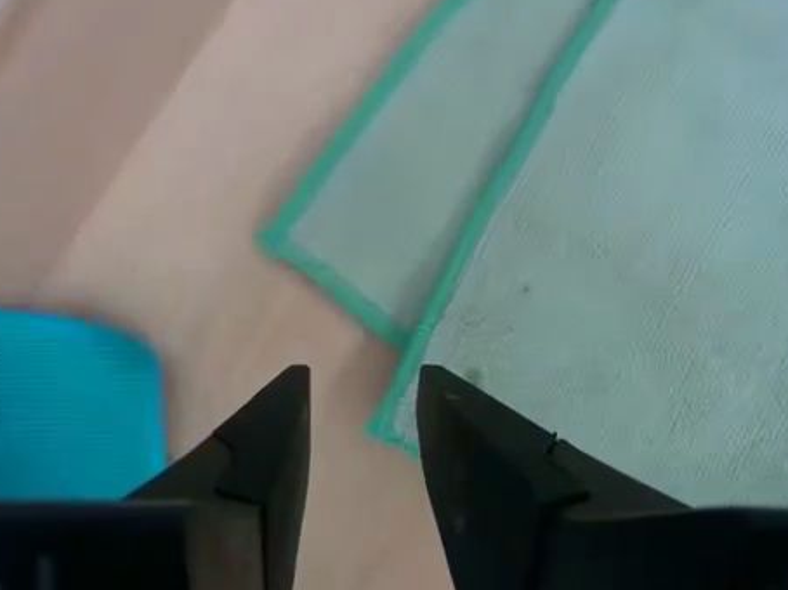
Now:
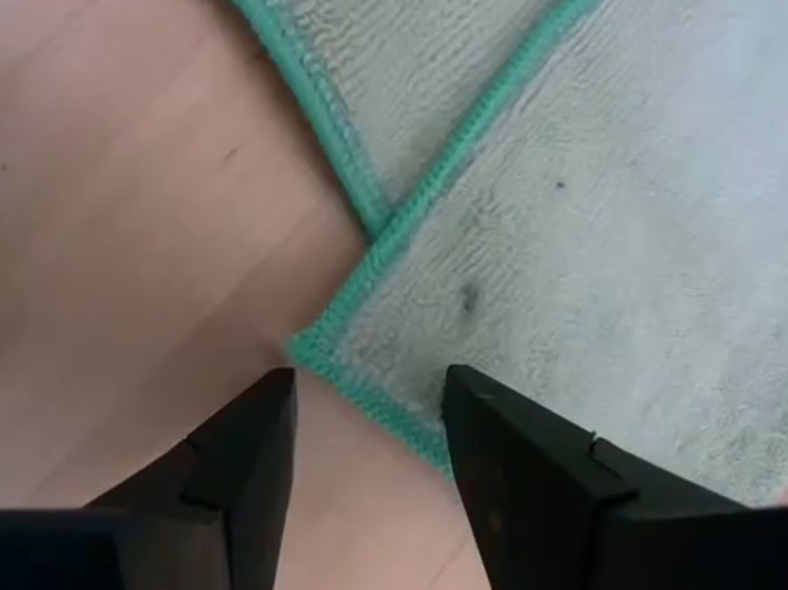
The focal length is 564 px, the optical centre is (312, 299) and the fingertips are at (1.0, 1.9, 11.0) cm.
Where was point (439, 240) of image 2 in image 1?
[444, 344]
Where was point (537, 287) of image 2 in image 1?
[530, 361]
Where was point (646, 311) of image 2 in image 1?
[640, 366]
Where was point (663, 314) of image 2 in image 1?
[660, 367]
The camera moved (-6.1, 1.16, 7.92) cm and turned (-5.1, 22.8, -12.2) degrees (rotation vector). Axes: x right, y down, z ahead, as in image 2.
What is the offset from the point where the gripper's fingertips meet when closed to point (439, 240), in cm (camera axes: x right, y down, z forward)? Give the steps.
Match in image 1: (444, 344)
Lens distortion: small
With the camera's turn undone = (444, 344) rotated by (5.1, -22.8, 12.2) degrees = (211, 296)
Disparity in x = 211 - 439 = -228 px
Pixels from centre = 211 - 312 = -101 px
Depth = (focal length × move right - pixels from centre × move ahead) / disparity = (564 × (-6.1) - (-101) × 7.92) / (-228) = (-3440.4 - (-799.92)) / (-228) = -2640.48 / (-228) = 11.6 cm
Right of the camera = (x - centre x) × depth / focal length = (439 - 312) × 11.6 / 564 = 2.6 cm
Down from the camera = (y - centre y) × depth / focal length = (240 - 299) × 11.6 / 564 = -1.2 cm
From the fingertips = (right, down, depth) - fingertips = (2.6, -1.2, 11.6) - (1.0, 1.9, 11.0) = (1.6, -3.1, 0.6) cm
Between the fingers? no
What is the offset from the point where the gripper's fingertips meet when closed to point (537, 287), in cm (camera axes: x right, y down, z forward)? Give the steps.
Match in image 1: (530, 361)
Lens distortion: small
With the camera's turn undone = (530, 361) rotated by (5.1, -22.8, 12.2) degrees = (285, 326)
Disparity in x = 285 - 537 = -252 px
Pixels from centre = 285 - 312 = -27 px
Depth = (focal length × move right - pixels from centre × move ahead) / disparity = (564 × (-6.1) - (-27) × 7.92) / (-252) = (-3440.4 - (-213.84)) / (-252) = -3226.56 / (-252) = 12.8 cm
Right of the camera = (x - centre x) × depth / focal length = (537 - 312) × 12.8 / 564 = 5.1 cm
Down from the camera = (y - centre y) × depth / focal length = (287 - 299) × 12.8 / 564 = -0.3 cm
From the fingertips = (right, down, depth) - fingertips = (5.1, -0.3, 12.8) - (1.0, 1.9, 11.0) = (4.1, -2.2, 1.8) cm
Between the fingers? no
